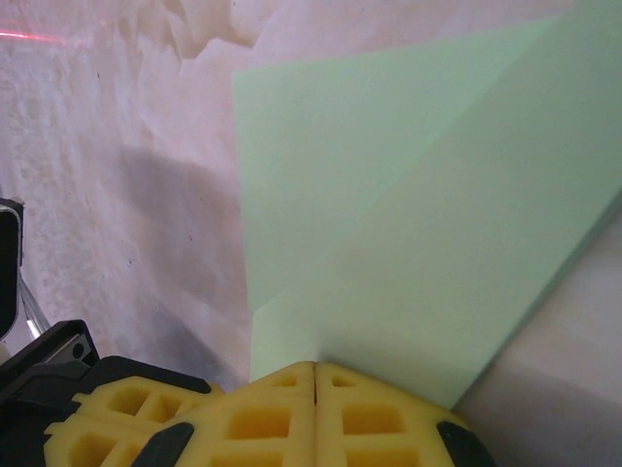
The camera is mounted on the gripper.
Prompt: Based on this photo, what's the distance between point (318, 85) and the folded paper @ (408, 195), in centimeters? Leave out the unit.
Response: 2.9

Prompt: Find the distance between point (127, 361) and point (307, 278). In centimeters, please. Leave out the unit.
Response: 8.2

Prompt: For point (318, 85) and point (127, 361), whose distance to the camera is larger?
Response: point (127, 361)

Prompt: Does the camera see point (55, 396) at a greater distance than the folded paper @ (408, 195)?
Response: yep

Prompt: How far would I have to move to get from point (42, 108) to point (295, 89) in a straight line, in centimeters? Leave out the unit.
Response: 24.1

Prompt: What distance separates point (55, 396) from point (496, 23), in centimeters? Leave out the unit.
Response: 14.2

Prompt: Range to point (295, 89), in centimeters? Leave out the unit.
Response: 8.0

